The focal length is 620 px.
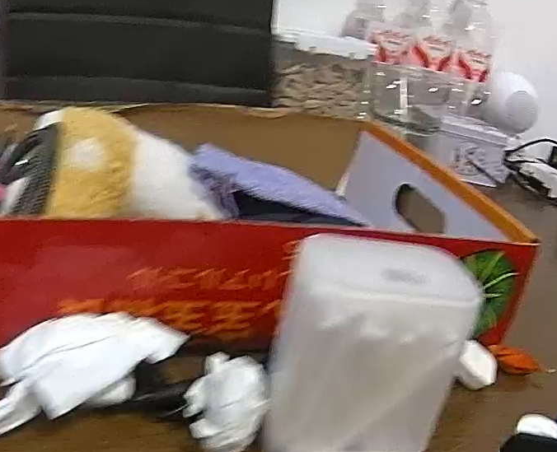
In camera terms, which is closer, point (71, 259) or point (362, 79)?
point (71, 259)

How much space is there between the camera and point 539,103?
84.2cm

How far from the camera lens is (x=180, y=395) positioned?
0.226 m

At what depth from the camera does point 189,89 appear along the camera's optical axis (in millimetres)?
593

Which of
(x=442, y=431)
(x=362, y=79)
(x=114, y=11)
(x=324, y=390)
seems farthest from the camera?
(x=362, y=79)

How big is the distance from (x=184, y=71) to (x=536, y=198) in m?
0.433

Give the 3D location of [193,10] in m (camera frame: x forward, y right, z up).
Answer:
(0.567, -0.072, 0.210)

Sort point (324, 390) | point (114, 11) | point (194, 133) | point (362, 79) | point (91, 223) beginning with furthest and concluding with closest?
point (362, 79) → point (114, 11) → point (194, 133) → point (91, 223) → point (324, 390)

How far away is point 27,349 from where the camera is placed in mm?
213

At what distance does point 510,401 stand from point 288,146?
0.267 meters

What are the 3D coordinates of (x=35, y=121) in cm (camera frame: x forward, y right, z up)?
(42.1, -17.2, 8.1)

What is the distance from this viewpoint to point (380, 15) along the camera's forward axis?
27.20 inches

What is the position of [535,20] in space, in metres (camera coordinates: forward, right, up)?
(0.785, 0.374, 0.299)

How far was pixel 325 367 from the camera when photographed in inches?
7.81

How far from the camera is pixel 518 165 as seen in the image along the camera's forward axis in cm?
76.3

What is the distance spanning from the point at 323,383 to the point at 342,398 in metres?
0.010

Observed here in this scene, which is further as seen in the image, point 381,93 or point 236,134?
point 381,93

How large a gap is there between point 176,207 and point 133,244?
0.357 ft

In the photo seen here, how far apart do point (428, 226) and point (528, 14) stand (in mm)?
548

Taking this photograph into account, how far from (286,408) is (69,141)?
0.189 m

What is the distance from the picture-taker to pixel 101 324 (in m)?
0.225

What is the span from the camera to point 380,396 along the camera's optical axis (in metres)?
0.207

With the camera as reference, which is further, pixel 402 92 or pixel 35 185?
pixel 402 92
